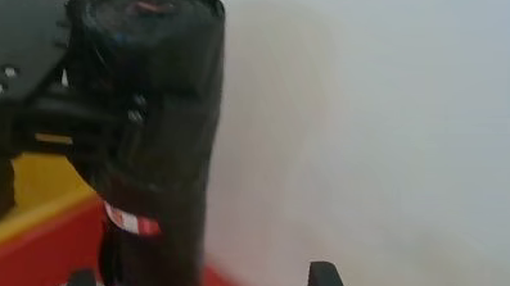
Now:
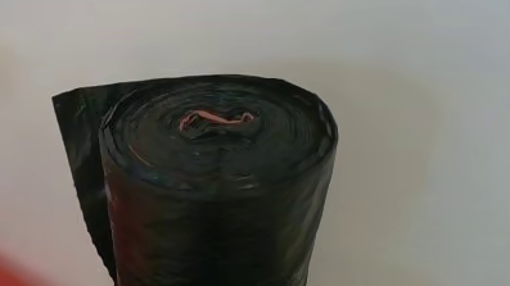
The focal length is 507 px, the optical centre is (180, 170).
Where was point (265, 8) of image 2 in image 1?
out of view
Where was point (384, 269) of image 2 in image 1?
out of view
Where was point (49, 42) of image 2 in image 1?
[392, 126]
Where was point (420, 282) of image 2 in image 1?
out of view
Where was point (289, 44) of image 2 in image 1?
out of view
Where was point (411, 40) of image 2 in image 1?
out of view
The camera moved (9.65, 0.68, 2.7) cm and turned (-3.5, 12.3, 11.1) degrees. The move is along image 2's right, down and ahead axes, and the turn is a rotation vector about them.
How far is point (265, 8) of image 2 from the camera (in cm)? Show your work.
In image 1: out of view, so can't triangulate
Depth by eye ≈ 15.6 cm
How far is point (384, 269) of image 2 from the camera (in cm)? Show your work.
In image 1: out of view, so can't triangulate
Depth by eye ≈ 17.9 cm
